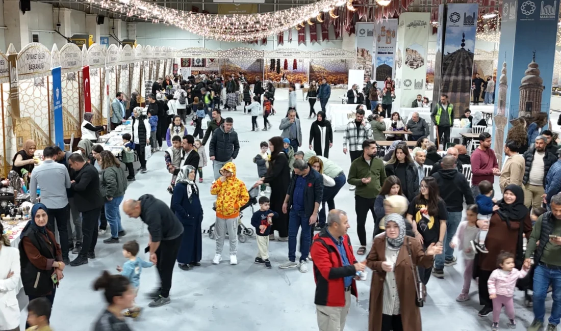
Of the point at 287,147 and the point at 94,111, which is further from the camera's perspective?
the point at 94,111

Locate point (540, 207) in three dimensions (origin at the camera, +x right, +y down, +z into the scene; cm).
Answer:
(313, 51, 698)

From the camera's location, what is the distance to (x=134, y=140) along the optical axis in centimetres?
1179

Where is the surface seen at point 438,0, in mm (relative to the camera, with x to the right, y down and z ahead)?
(5129, -5344, 18844)

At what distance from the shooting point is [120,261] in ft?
23.6

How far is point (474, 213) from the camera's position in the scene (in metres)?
5.72

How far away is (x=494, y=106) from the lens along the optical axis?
1298 cm

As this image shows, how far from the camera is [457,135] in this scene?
1485 cm

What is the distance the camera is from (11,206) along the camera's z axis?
22.5ft

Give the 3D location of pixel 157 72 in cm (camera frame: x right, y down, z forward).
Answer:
(-567, -431, 2678)

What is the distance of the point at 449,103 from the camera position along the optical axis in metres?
13.7

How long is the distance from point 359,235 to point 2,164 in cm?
580

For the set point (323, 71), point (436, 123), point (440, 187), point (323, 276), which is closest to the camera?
point (323, 276)

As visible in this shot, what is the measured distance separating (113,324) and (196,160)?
4900mm

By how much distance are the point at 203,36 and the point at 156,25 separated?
316 centimetres

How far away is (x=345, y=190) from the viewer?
10.9 meters

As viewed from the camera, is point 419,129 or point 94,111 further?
point 94,111

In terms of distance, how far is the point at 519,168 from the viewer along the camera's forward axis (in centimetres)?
755

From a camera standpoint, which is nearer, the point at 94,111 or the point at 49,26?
the point at 94,111

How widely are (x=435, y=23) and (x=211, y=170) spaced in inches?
804

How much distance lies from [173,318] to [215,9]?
106 feet

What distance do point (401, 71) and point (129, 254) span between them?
15.8 m

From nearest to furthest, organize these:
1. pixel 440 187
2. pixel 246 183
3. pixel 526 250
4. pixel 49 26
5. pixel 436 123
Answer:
pixel 526 250 < pixel 440 187 < pixel 246 183 < pixel 436 123 < pixel 49 26
